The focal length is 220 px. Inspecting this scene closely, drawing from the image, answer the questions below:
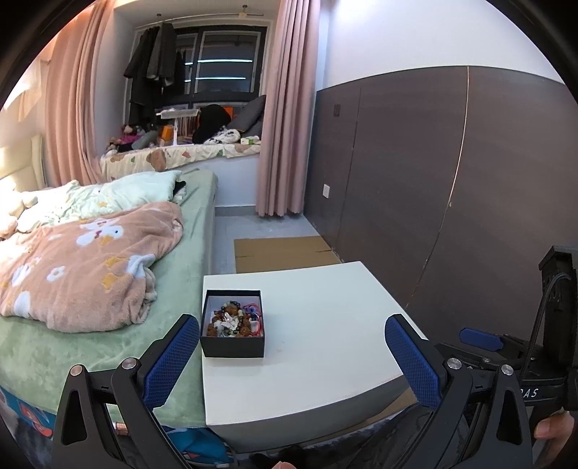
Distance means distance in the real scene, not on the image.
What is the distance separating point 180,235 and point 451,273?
3.098 feet

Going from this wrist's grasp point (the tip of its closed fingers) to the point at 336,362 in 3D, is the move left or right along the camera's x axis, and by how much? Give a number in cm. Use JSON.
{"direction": "right", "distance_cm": 7.9}

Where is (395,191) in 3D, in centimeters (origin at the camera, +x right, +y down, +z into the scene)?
(47.7, -27.1, 91.5)

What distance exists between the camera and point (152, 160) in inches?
58.25

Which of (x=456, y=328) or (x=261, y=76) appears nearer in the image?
(x=456, y=328)

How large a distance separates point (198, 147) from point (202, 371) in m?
1.76

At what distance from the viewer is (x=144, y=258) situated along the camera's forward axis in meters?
0.45

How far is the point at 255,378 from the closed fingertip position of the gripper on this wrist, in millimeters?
252

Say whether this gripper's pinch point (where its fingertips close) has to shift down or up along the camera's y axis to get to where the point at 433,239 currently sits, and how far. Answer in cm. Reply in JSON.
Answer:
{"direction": "up", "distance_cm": 7.7}

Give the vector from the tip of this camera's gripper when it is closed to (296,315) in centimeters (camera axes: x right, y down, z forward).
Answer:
(1.1, 9.8, 31.6)

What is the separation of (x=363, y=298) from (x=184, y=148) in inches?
69.14

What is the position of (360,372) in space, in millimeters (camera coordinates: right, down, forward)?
(119, 208, 328)

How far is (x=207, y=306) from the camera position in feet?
1.25

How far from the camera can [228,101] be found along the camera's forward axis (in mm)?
2140

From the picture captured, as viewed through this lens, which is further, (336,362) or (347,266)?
(347,266)

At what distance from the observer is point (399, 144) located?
840 millimetres

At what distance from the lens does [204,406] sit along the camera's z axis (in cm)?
25.7

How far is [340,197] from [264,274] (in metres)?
1.02

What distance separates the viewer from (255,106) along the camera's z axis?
1.75 m

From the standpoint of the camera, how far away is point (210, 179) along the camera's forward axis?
1.38 meters

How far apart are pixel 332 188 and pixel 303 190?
0.45m

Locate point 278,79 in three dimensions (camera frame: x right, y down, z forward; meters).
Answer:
(-0.093, -1.287, 1.310)

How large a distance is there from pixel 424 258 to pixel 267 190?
4.389 ft

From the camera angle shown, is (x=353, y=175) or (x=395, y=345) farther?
(x=353, y=175)

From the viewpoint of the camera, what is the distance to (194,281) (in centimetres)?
50.4

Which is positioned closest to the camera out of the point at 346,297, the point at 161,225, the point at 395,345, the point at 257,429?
the point at 395,345

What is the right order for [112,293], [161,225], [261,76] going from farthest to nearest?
[261,76] > [161,225] > [112,293]
